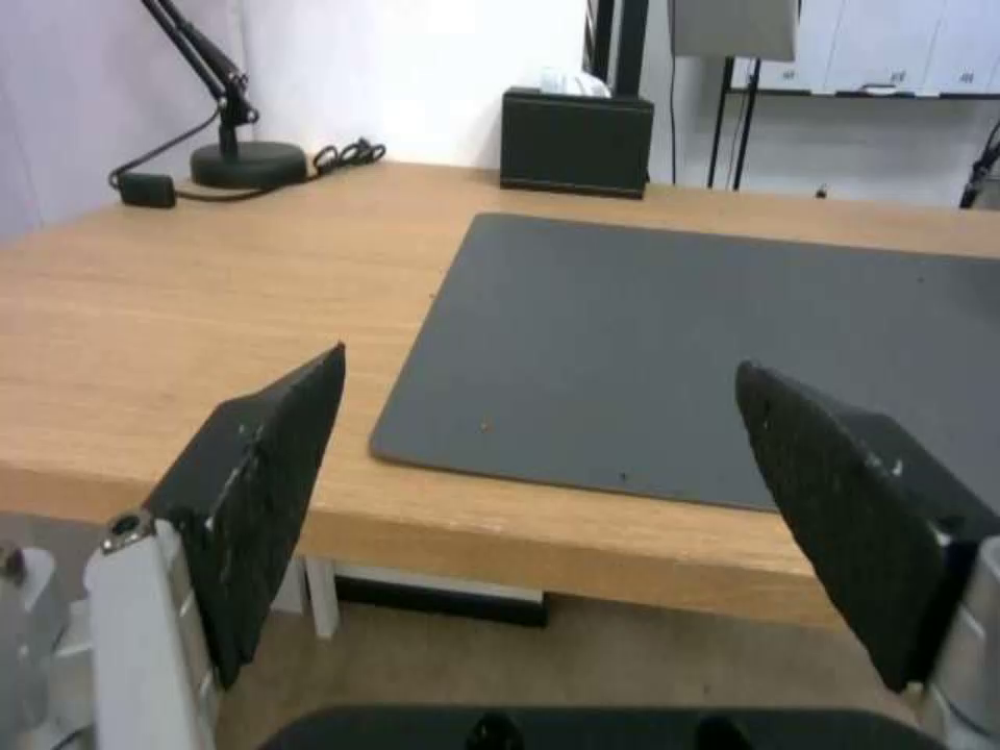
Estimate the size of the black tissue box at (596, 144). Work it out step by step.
Physical span ≈ 19.7 cm
Edge pixels: (501, 137), (650, 149)
Span in pixels = √((650 - 501)² + (149 - 137)²) = 149 px
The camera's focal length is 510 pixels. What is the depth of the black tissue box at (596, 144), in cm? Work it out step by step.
Depth = focal length × physical span / span in pixels = 510 × 19.7 / 149 = 67.4 cm
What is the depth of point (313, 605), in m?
1.093
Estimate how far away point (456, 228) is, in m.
0.541
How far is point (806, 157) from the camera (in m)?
2.801
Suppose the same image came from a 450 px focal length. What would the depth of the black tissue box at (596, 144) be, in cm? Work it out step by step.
Depth = focal length × physical span / span in pixels = 450 × 19.7 / 149 = 59.5 cm
